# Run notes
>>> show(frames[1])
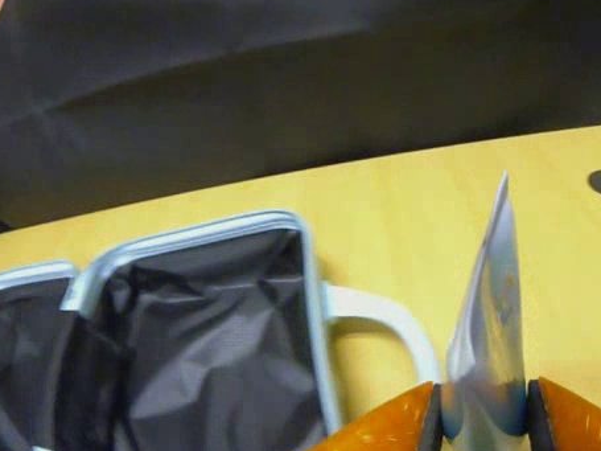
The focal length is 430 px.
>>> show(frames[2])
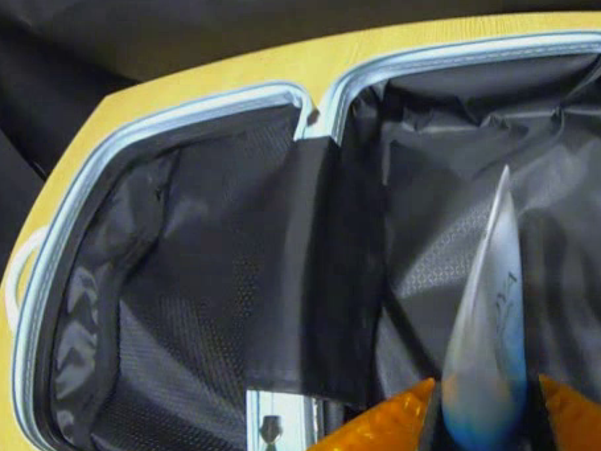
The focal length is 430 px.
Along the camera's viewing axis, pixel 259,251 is 9.0 in out.
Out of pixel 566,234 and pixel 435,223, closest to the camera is pixel 566,234.
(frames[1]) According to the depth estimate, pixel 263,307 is 13.4 in from the camera.
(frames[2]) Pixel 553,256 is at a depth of 7.4 in.
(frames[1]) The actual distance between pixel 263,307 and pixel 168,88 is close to 11.5 in.
